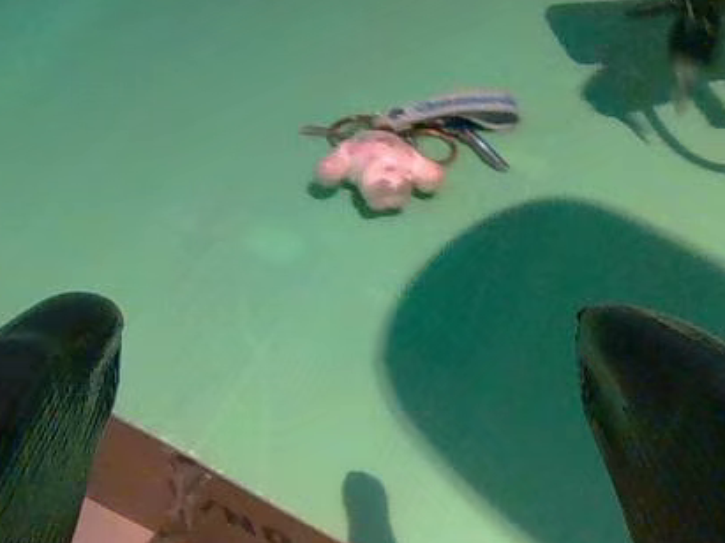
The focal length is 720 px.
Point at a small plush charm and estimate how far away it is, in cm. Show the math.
Location: (380, 163)
Edge pixels: (335, 148), (429, 193)
Apparent size = √((429 - 335)² + (193 - 148)²) = 104 px
Actual size ≈ 4.5 cm
Depth = focal length × actual size / apparent size = 720 × 4.5 / 104 = 31.2 cm
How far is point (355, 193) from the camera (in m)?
0.31
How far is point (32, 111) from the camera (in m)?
0.35
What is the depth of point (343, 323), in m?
0.27
